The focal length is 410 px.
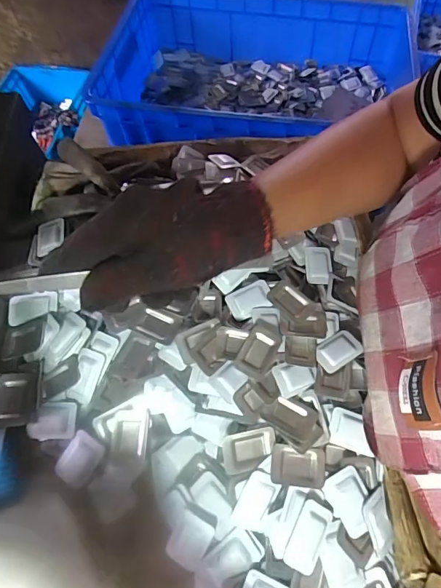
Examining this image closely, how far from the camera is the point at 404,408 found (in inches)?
9.45

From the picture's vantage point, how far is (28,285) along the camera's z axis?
0.307 m

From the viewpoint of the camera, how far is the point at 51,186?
0.413 m

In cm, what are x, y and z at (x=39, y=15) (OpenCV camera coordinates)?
(-56.4, -87.8, 126.5)

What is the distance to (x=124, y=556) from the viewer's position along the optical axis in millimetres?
311

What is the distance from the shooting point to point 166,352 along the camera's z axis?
338mm

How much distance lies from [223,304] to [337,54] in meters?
0.686

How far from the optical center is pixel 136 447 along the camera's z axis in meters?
0.330

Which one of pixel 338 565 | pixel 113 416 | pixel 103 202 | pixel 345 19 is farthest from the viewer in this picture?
pixel 345 19

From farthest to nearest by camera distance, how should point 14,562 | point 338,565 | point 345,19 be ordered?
point 345,19 → point 338,565 → point 14,562

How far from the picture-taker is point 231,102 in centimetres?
72.1

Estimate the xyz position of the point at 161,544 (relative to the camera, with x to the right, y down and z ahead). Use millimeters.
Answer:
(-41, 178, 314)

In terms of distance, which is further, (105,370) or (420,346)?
(105,370)

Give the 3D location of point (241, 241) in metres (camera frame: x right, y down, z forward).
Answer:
(0.016, -0.039, 0.290)

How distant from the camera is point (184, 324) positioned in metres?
0.347

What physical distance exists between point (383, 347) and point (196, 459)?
0.166 m

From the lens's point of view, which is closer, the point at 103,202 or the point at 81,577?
the point at 81,577

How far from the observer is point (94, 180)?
0.397 m

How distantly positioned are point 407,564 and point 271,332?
17.8 cm

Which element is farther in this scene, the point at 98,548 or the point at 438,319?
the point at 98,548

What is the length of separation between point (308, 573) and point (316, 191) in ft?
0.903

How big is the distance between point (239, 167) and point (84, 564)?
0.363m

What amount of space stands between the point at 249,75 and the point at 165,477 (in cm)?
72.1
